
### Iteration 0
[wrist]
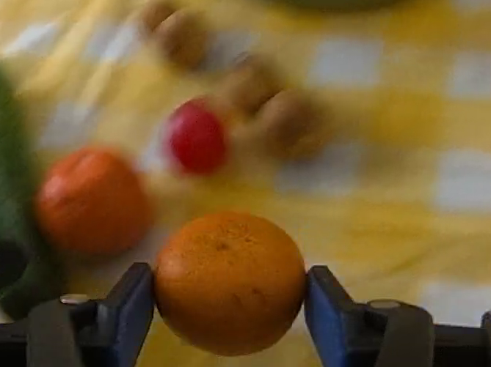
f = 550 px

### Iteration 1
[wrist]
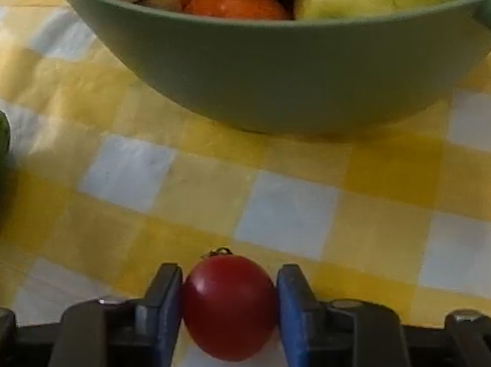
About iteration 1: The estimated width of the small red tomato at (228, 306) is 3 centimetres.
